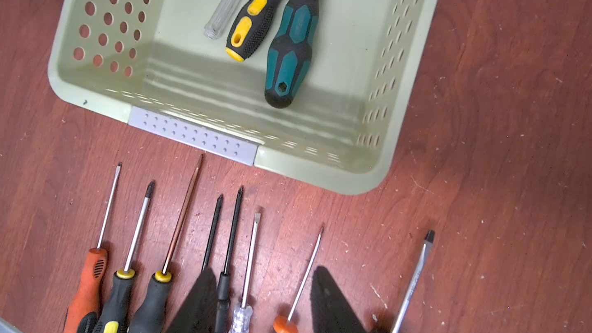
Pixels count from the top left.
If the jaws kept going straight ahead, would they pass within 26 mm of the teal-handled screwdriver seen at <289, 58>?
nope
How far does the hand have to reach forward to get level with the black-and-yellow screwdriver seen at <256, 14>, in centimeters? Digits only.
16.5
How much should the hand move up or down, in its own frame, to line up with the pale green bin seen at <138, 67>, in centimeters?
2.4 up
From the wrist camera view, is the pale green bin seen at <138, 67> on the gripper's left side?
yep
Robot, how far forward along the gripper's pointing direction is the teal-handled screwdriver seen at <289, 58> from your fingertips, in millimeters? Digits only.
136
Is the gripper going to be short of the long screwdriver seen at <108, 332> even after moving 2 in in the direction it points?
yep
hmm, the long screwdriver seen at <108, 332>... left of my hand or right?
left
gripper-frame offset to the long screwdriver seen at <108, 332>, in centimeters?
13.4 left; 15.4 down; 7.0 forward
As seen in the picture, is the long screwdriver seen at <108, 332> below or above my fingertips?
below
